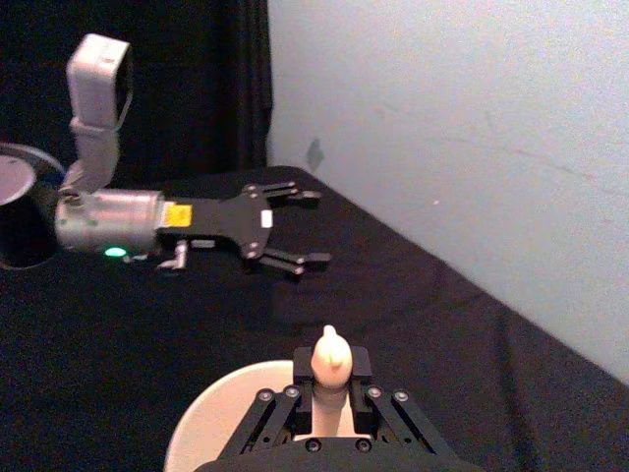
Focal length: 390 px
What distance is the yellow label near [178, 212] from the camera at?
A) 336 mm
B) 515 mm
A)

how far is it the spot at [532, 382] to the yellow label near [178, 212]
A) 234 mm
B) 363 mm
B)

Identify the one closer to the camera: the spot at [422, 106] or the spot at [532, 382].
A) the spot at [422, 106]
B) the spot at [532, 382]
B)

Looking at this photo, what's the depth of the spot at [354, 87]?
A) 419 mm
B) 990 mm
C) 273 mm
D) 644 mm
D)

Could you estimate how far the spot at [188, 303] is from the camera?
A) 950 mm
B) 443 mm
C) 207 mm
D) 97 mm
B)

Is it the spot at [359, 452] or the spot at [305, 160] that's farther from the camera?
A) the spot at [359, 452]
B) the spot at [305, 160]
B)

What depth would a depth sensor at the camera report for the spot at [262, 135]?
A) 452 mm
B) 1387 mm
C) 657 mm
D) 954 mm
D)

